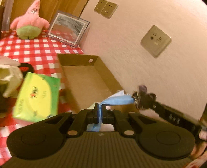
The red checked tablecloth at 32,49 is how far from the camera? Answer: 35.1 centimeters, roughly.
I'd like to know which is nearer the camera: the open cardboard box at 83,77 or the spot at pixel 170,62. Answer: The spot at pixel 170,62.
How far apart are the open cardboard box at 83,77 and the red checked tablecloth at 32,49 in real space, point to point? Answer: roughly 28.6 centimeters
